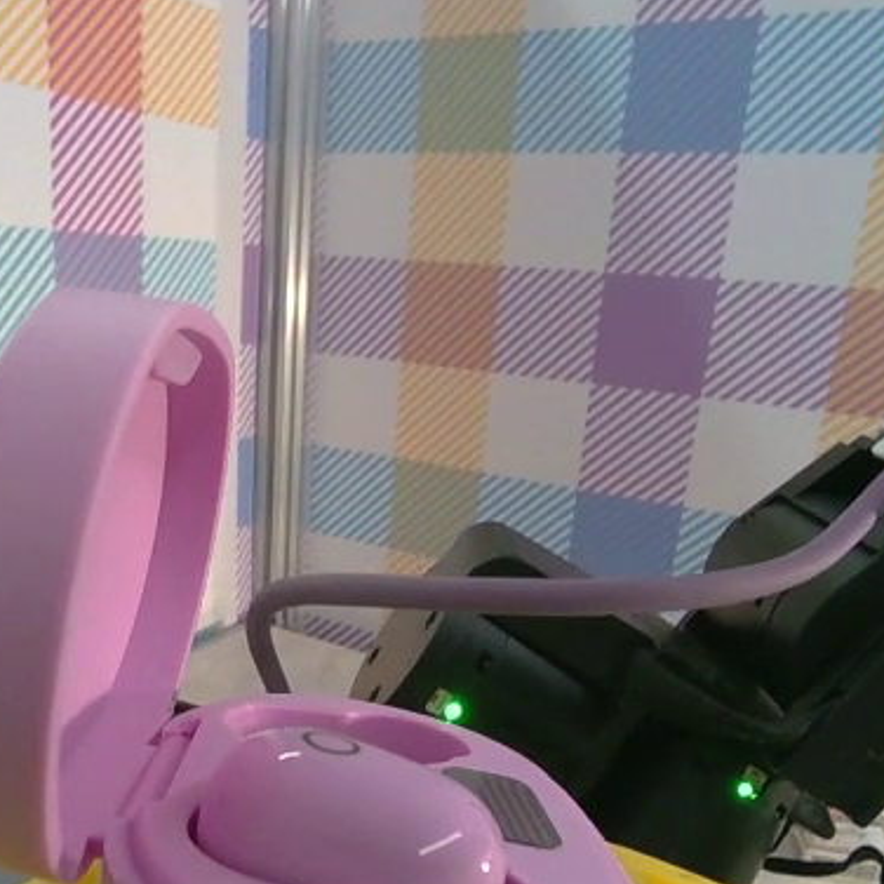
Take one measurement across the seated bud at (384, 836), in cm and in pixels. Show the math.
Actual size ≈ 2.2 cm
Edge pixels: (214, 773), (505, 882)
Apparent size = √((505 − 214)² + (882 − 773)²) = 311 px
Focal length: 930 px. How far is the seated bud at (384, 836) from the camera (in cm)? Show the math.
Distance from the camera = focal length × actual size / apparent size = 930 × 2.2 / 311 = 6.6 cm
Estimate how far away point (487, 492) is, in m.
0.82
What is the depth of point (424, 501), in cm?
85.3
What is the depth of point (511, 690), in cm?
23.4
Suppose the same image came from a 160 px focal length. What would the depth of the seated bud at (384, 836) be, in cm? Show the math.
Distance from the camera = focal length × actual size / apparent size = 160 × 2.2 / 311 = 1.1 cm
